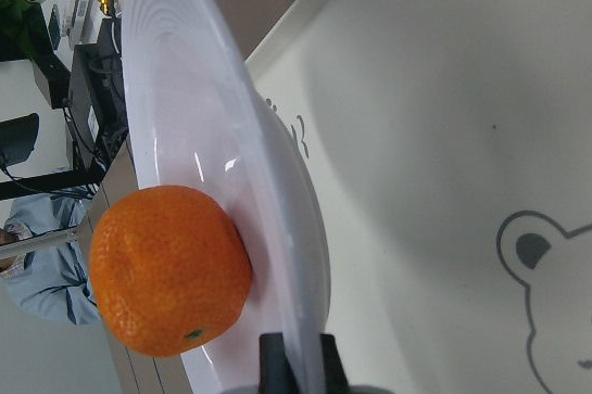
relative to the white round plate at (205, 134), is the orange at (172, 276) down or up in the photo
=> Down.
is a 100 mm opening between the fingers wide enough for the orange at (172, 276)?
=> Yes.
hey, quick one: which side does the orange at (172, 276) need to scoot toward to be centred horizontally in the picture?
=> Right.
